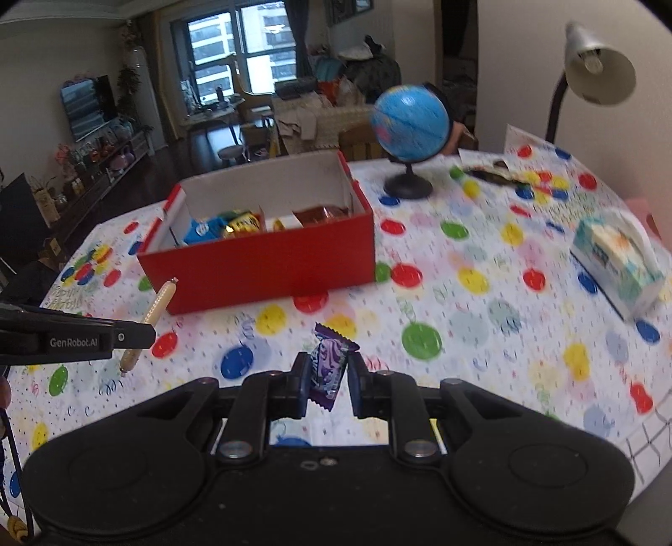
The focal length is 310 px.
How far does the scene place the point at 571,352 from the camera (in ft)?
0.916

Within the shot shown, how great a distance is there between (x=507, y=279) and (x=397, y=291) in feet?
0.518

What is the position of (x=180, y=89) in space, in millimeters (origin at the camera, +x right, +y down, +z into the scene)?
(-2317, -3055, 3739)

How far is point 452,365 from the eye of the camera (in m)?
0.298

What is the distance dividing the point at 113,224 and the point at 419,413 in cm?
80.7

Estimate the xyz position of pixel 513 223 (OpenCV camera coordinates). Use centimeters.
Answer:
(30.2, -10.4, 44.5)

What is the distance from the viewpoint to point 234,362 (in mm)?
327

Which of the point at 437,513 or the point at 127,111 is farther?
the point at 127,111

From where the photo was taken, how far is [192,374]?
1.040 ft

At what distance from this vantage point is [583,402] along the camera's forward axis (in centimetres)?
23.4

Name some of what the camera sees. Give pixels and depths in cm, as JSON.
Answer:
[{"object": "purple candy wrapper", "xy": [330, 368], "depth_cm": 13.2}, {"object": "red box", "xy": [269, 264], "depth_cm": 34.6}]

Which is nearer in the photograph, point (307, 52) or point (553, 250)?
point (553, 250)

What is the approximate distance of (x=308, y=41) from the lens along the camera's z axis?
11.639ft

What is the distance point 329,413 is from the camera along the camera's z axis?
0.276 meters

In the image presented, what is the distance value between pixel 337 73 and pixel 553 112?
2719mm

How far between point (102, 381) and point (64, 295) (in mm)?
282

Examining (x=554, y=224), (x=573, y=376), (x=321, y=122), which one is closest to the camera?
(x=573, y=376)

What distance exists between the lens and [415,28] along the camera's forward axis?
1504 millimetres
